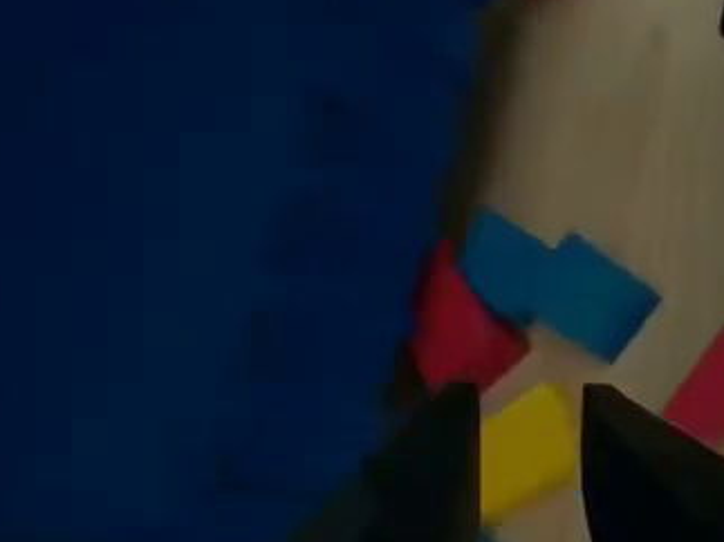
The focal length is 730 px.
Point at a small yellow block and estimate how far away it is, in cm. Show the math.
Position in the image: (527, 437)
Edge pixels: (497, 414), (543, 491)
Size in pixels = √((543 − 497)² + (491 − 414)²) = 90 px
Physical size ≈ 3.0 cm
Depth = focal length × physical size ÷ size in pixels = 730 × 3.0 ÷ 90 = 24.3 cm
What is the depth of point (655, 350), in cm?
24.4
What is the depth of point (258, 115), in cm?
19.3
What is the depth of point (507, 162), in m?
0.30
